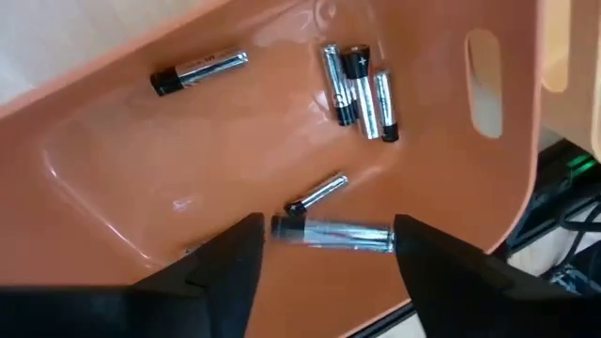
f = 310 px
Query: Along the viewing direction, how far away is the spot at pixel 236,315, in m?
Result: 0.075 m
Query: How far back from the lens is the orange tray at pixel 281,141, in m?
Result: 0.167 m
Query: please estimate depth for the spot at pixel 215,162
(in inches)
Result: 6.4 in
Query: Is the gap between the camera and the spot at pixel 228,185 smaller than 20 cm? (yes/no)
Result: yes
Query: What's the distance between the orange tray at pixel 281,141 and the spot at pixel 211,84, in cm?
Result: 4.6 cm
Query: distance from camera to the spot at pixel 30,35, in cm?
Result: 11.7 cm
